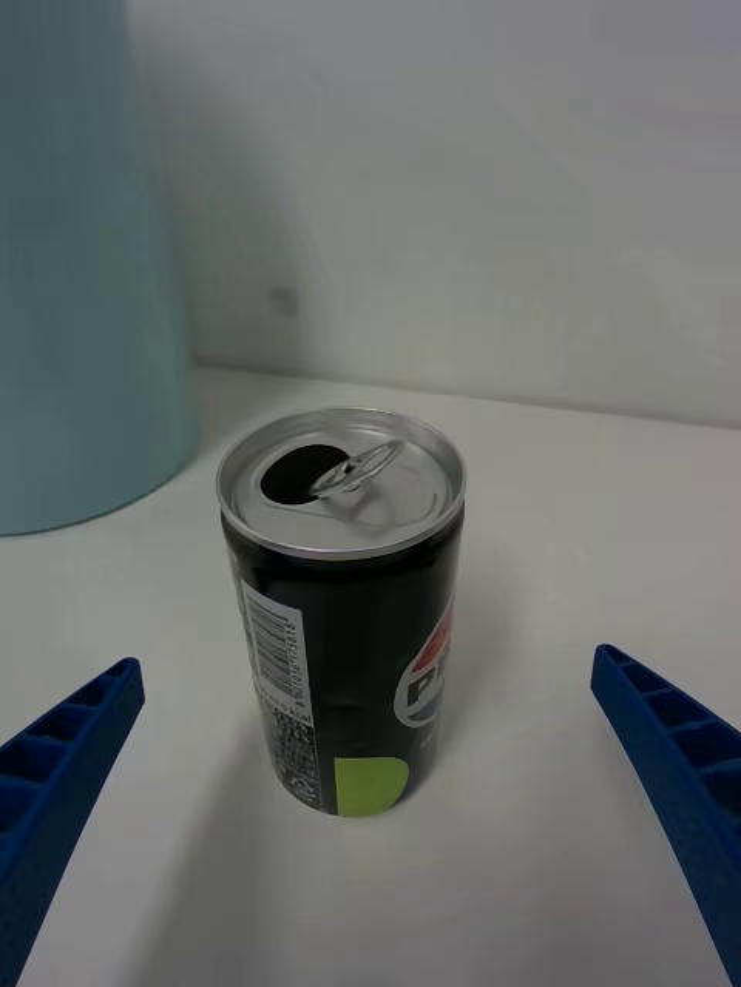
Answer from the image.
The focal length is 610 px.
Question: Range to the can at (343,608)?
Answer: 11.7 cm

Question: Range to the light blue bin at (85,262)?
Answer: 22.7 cm

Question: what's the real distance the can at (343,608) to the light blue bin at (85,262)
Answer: 18.5 cm

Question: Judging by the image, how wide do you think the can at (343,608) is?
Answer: 4.7 cm

